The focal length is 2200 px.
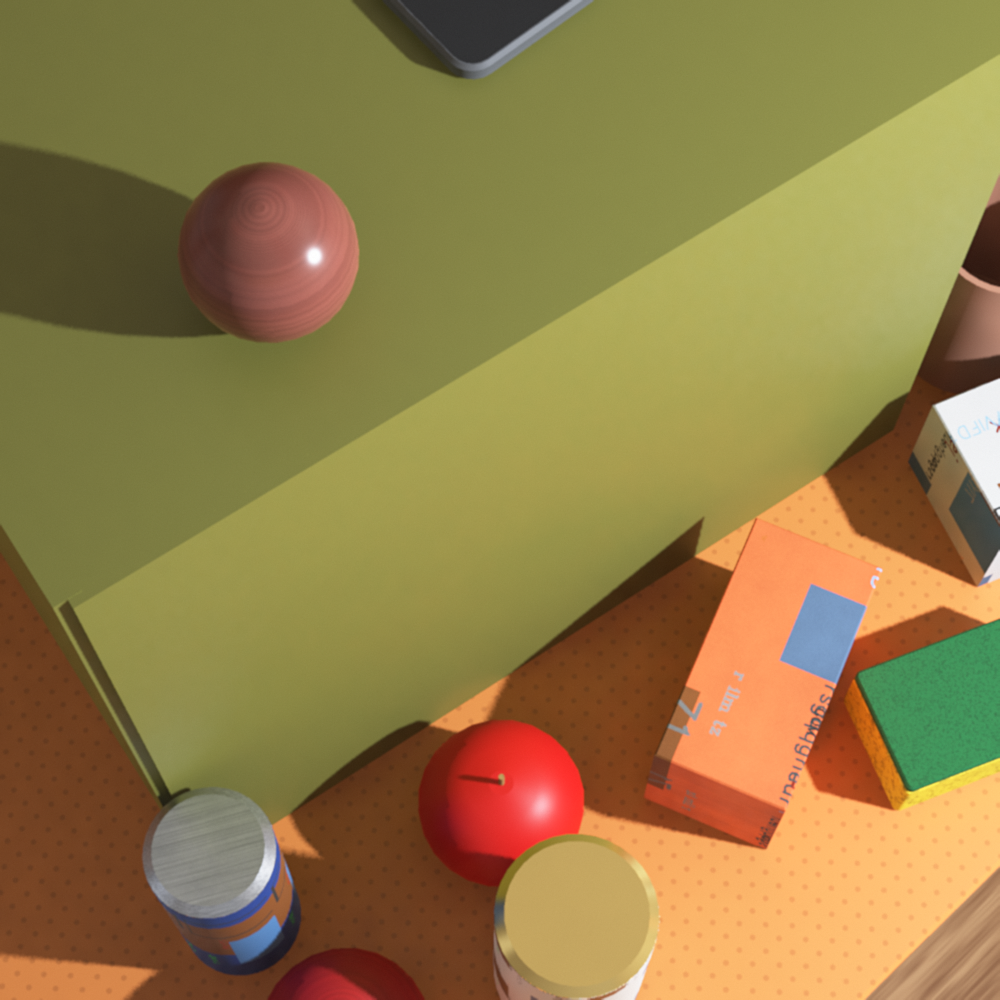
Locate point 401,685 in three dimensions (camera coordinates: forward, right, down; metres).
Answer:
(0.951, -0.043, 0.080)

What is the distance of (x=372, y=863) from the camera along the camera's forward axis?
1.005 m

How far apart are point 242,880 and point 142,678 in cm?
13.8

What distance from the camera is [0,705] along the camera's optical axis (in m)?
1.033

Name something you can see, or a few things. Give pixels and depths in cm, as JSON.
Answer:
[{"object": "can", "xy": [223, 880], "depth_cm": 86.6}]

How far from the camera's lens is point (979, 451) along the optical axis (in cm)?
101.0

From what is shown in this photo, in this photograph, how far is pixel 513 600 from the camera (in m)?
0.945

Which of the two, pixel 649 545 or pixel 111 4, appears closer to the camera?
pixel 111 4

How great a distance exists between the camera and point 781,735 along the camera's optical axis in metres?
0.953

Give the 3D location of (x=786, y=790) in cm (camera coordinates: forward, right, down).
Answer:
(94.3, 12.3, 12.5)

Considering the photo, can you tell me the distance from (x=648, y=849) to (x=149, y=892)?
228 mm

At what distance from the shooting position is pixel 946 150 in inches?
31.64

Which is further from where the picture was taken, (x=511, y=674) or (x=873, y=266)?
(x=511, y=674)

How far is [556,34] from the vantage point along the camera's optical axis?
0.759 metres

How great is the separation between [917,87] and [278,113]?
218mm

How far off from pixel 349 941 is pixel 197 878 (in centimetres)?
14.4

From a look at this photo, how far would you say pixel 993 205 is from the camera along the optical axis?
1054mm

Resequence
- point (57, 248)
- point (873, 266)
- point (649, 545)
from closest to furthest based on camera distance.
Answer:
point (57, 248), point (873, 266), point (649, 545)
